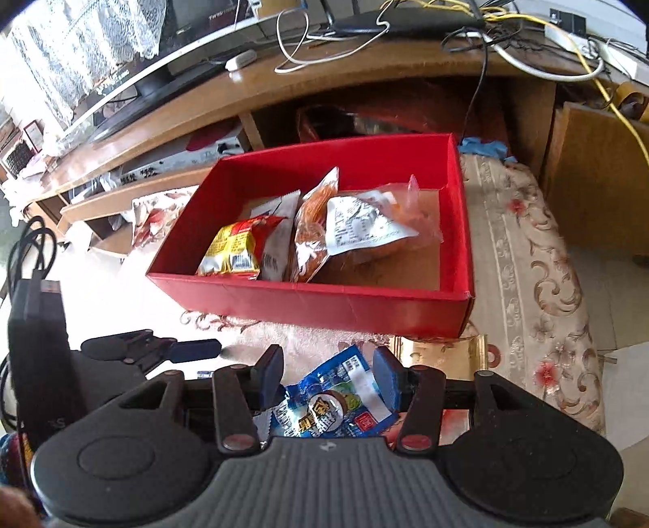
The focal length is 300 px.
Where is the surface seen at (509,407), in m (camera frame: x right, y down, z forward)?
(0.051, 0.035, 0.068)

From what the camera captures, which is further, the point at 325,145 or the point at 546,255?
the point at 325,145

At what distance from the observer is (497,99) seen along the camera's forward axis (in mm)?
384

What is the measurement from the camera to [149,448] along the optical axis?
0.153ft

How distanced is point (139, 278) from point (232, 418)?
0.380 metres

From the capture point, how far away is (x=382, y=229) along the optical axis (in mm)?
214

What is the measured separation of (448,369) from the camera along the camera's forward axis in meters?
0.201

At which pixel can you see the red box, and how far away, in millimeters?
(325, 300), 204 millimeters

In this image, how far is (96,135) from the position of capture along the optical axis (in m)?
0.550

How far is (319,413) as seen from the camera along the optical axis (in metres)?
0.202

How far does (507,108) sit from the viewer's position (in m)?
0.383

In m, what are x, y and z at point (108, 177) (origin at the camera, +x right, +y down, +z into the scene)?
(-0.443, -0.211, 0.465)

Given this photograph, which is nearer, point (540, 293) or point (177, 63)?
point (540, 293)

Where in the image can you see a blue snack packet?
(336, 406)

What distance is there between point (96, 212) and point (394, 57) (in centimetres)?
68.4

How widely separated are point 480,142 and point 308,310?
0.325 m

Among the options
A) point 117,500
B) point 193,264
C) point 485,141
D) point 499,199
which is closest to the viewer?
point 117,500

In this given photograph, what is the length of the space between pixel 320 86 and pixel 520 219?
0.253 meters

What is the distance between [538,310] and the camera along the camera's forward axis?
0.207m
